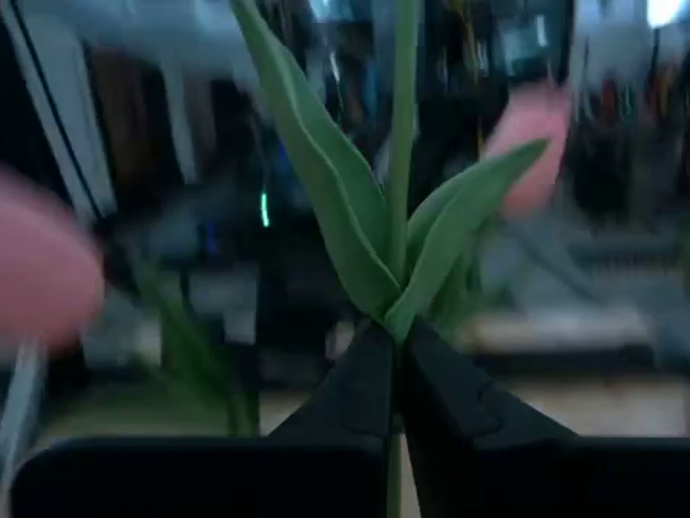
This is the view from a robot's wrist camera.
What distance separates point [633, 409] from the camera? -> From the viewpoint of this photo, point [633, 409] is 0.497m away.
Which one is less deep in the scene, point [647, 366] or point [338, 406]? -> From the camera's viewpoint, the closer of point [647, 366] and point [338, 406] is point [338, 406].
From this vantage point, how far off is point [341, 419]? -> Relative to the camera, point [341, 419] sits at a depth of 0.061m.
